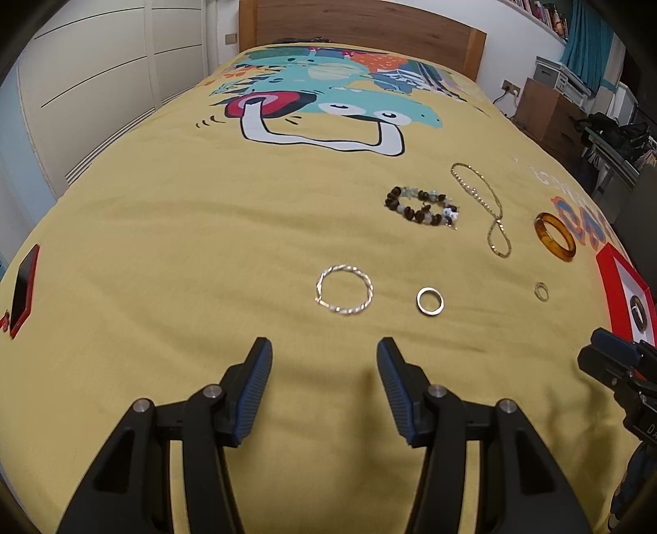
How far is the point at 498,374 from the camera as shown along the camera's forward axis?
139 millimetres

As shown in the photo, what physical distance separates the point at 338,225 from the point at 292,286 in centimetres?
6.9

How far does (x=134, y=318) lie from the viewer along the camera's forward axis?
151 millimetres

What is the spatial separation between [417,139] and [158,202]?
14.17 inches

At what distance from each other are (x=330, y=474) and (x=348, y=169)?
0.272m

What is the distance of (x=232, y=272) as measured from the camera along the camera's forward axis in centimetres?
17.7

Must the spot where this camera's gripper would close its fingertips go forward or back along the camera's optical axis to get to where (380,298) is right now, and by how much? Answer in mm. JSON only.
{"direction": "forward", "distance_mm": 41}

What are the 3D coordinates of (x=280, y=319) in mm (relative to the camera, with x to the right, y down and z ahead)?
(-29, 27, 159)

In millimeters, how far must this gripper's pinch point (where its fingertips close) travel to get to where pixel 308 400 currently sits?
37

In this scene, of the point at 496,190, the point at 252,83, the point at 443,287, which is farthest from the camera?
the point at 252,83

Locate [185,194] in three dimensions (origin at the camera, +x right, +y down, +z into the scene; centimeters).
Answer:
(-15.0, -8.9, 23.1)

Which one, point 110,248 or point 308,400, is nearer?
point 308,400

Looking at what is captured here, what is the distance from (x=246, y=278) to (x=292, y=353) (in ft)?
0.212

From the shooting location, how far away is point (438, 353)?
0.150 metres

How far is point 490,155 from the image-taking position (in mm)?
344

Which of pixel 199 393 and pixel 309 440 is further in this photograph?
pixel 309 440

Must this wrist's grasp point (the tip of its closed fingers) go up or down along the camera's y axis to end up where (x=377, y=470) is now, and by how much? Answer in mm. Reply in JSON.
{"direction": "down", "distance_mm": 74}

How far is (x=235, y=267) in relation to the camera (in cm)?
18.0

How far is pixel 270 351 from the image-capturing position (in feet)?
0.407

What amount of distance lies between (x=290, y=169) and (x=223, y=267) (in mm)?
137

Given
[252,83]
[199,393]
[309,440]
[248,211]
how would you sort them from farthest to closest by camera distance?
1. [252,83]
2. [248,211]
3. [309,440]
4. [199,393]

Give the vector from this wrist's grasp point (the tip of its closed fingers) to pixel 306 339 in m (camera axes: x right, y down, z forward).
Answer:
(-0.011, 0.004, 0.022)

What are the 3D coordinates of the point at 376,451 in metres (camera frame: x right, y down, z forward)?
(0.029, 0.099, 0.117)

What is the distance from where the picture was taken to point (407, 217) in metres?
0.214

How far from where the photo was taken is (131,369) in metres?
0.130

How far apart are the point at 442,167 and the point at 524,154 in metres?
0.413

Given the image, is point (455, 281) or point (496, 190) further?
point (496, 190)
